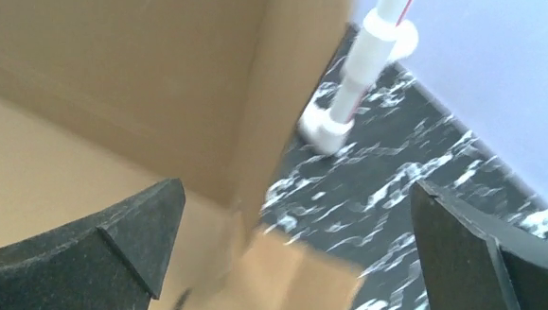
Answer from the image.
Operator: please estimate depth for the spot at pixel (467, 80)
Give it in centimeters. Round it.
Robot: 53 cm
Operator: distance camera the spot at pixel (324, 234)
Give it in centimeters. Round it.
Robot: 40 cm
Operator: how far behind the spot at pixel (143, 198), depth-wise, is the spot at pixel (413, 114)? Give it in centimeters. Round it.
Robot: 41 cm
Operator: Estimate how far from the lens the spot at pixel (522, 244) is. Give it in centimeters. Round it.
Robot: 8 cm
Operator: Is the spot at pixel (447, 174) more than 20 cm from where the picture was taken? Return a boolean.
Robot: True
